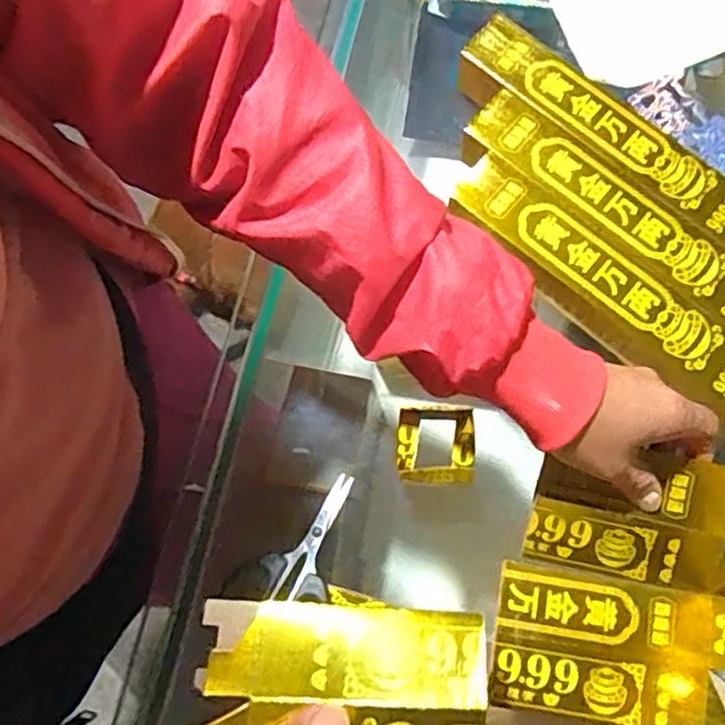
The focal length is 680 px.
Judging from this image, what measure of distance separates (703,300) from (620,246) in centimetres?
6.1

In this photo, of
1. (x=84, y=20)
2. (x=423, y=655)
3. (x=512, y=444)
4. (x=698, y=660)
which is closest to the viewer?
(x=84, y=20)

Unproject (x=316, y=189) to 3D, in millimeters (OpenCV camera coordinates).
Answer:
(-18, -78, 307)

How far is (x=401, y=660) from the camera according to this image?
319mm

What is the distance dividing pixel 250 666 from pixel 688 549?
0.849 ft

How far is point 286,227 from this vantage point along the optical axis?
12.27 inches

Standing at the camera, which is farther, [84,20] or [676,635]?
[676,635]

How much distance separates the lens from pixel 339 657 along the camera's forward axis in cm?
32.2

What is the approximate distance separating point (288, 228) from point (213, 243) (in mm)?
925

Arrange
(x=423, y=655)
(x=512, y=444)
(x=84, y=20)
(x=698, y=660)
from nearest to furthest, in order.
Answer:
1. (x=84, y=20)
2. (x=423, y=655)
3. (x=698, y=660)
4. (x=512, y=444)

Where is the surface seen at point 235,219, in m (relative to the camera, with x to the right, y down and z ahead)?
(-0.055, -0.066, 0.318)

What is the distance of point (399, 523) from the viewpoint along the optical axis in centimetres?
66.2

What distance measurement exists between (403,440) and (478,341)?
3.83 inches

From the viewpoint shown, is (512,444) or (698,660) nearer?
(698,660)

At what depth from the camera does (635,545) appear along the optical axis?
0.401 m

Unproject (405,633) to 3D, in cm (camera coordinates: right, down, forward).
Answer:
(2.3, 12.9, 32.4)

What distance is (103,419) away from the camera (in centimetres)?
37.8

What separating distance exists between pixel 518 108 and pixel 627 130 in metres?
0.074

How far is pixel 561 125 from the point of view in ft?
1.432

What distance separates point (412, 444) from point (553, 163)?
20.6 centimetres

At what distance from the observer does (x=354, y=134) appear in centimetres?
30.7

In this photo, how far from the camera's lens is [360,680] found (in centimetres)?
31.6
